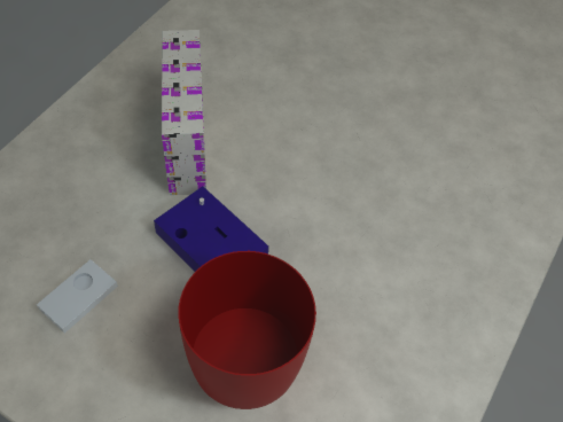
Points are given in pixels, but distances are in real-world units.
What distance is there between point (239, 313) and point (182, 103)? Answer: 36 centimeters
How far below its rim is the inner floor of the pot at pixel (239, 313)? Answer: 16 centimeters
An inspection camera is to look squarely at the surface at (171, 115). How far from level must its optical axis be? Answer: 90 deg
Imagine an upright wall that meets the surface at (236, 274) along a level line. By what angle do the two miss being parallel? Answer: 2 deg
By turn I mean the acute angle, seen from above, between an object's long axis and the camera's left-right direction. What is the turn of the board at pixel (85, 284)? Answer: 50 deg
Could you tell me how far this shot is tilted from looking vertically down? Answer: 35 deg
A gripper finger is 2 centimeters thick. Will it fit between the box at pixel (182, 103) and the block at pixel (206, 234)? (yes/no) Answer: no
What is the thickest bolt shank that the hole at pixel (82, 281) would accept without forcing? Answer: 3 centimeters
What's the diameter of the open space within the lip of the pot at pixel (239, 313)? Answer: 18 centimeters
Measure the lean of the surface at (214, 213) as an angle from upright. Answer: 90 deg
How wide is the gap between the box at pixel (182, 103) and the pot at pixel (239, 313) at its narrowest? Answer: 23 centimeters
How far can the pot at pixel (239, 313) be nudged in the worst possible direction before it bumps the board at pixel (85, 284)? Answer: 16 centimeters
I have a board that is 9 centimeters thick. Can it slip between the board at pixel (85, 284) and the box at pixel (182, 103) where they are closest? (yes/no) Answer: yes
